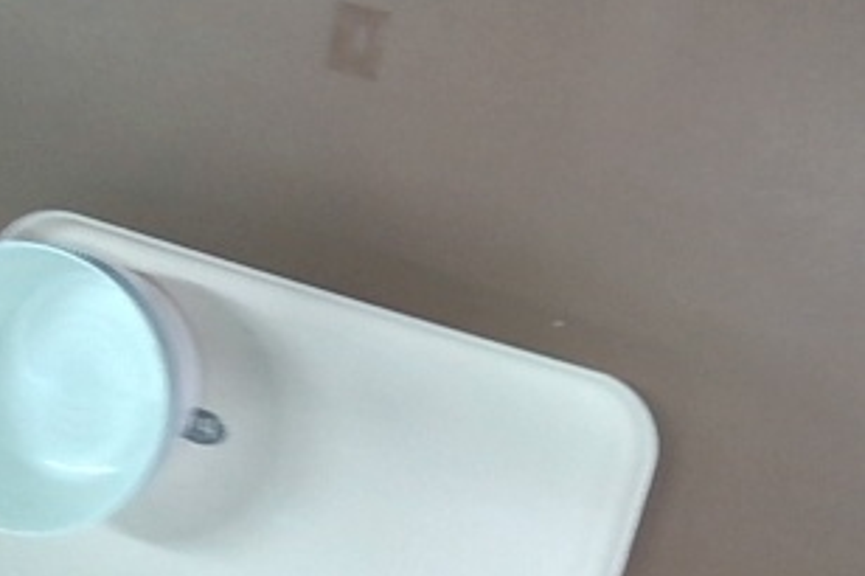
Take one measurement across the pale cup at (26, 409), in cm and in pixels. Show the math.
Actual size ≈ 12.0 cm
Edge pixels: (26, 243), (26, 532)
Size in pixels = 532 - 243 = 289 px
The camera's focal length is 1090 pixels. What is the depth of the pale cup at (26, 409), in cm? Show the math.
Distance = focal length × actual size / size in pixels = 1090 × 12.0 / 289 = 45.3 cm
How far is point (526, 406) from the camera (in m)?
0.481
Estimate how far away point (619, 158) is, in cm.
46.7
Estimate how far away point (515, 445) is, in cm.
48.4
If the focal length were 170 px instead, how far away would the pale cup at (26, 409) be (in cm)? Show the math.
Distance = focal length × actual size / size in pixels = 170 × 12.0 / 289 = 7.1 cm
